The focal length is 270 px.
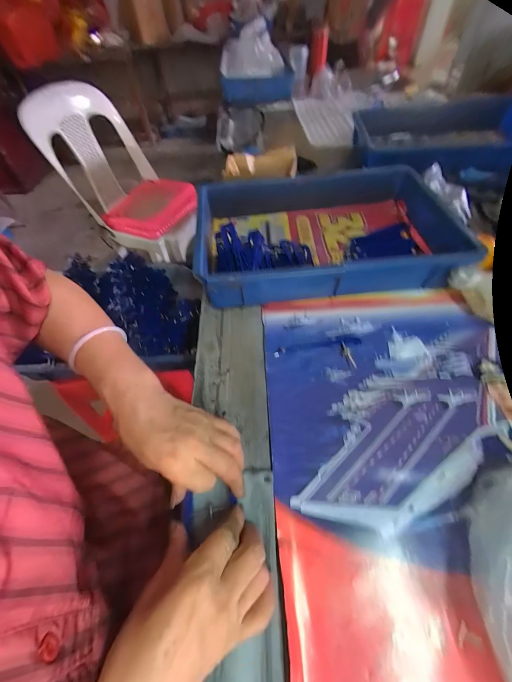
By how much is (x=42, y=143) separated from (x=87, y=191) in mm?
234

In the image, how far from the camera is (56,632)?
0.543 ft

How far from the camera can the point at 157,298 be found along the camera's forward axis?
2.150 feet

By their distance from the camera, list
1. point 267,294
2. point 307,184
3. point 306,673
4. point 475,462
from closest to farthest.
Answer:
1. point 306,673
2. point 475,462
3. point 267,294
4. point 307,184

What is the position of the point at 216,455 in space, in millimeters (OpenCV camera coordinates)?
(-37, 107, 253)

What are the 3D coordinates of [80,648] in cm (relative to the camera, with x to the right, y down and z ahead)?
(-11.6, 20.4, 18.1)

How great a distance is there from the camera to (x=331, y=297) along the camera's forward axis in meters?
0.449

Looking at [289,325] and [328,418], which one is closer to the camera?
[328,418]

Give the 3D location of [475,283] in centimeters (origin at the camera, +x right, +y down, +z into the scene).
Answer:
(31.9, -8.4, 39.6)

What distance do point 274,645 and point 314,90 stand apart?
57.43 inches

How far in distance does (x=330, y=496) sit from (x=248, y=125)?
1.153 metres

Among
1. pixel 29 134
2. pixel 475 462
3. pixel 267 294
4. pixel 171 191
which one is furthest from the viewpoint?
pixel 171 191

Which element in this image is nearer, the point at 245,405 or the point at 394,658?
the point at 394,658

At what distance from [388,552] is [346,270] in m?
0.326

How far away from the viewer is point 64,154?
3.347 ft

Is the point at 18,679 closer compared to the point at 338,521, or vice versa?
the point at 18,679

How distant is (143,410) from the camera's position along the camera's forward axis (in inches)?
10.05

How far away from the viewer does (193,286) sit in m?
0.730

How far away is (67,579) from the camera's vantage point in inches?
7.02

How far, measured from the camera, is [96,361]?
0.280 m

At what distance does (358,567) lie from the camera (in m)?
0.253

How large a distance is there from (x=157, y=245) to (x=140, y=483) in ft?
2.906

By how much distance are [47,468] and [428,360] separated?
0.439m
